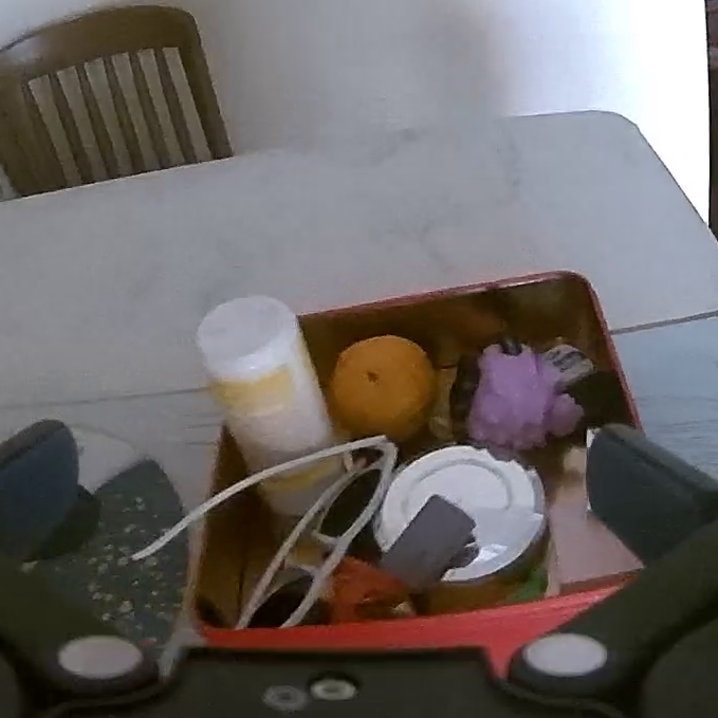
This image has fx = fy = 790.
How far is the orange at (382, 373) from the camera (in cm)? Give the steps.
Real size: about 4.7 cm
Edges: (378, 433), (386, 335)
Apparent size = sqrt((386 - 378)^2 + (433 - 335)^2) = 98 px
Distance = focal length * real size / apparent size = 790 * 4.7 / 98 = 37.9 cm
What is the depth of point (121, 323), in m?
0.547
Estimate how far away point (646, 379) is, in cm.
39.1
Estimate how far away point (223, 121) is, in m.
1.275
